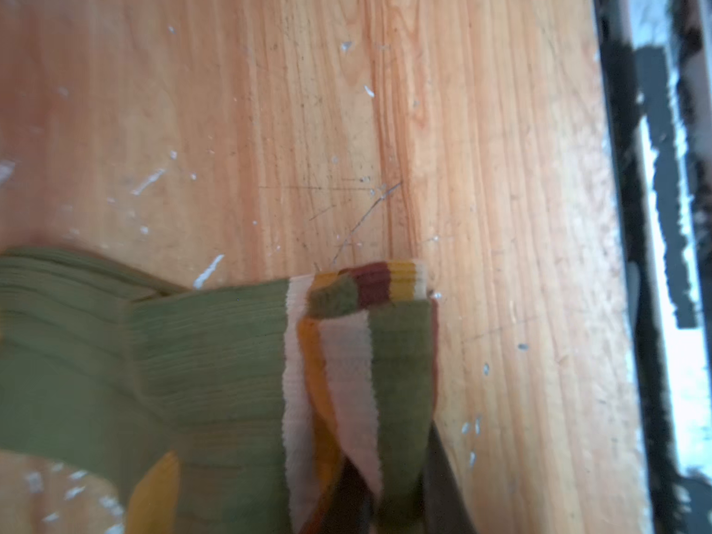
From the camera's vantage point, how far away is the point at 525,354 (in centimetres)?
8.9

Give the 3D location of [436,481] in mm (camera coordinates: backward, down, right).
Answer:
(-69, 44, 18)

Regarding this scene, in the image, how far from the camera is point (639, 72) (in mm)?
80

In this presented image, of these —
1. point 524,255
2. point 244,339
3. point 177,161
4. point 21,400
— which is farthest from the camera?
point 21,400

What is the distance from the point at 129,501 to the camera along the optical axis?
0.482 feet

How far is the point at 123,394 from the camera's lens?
0.145 m

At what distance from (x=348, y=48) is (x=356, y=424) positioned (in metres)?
0.114

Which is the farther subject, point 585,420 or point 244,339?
point 244,339

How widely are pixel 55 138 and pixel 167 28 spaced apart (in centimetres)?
8.3

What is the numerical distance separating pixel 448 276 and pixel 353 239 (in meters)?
0.035

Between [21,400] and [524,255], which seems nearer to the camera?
[524,255]

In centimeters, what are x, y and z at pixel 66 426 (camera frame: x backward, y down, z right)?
(-15.9, 6.7, -13.0)

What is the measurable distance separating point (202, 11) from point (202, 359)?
135mm

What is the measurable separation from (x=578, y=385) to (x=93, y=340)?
0.623 ft

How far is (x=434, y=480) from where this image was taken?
6.9cm

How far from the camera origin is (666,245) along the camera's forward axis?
0.078 metres

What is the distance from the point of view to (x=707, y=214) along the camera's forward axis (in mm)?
74

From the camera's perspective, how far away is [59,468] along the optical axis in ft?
0.569

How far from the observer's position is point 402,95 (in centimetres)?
10.4

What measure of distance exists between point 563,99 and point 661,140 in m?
0.029

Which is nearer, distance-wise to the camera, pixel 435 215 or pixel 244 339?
pixel 435 215

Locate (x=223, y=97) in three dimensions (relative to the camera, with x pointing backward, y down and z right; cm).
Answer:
(-13.4, -6.6, -5.4)

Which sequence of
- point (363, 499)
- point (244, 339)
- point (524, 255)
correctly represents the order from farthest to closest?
point (244, 339)
point (524, 255)
point (363, 499)
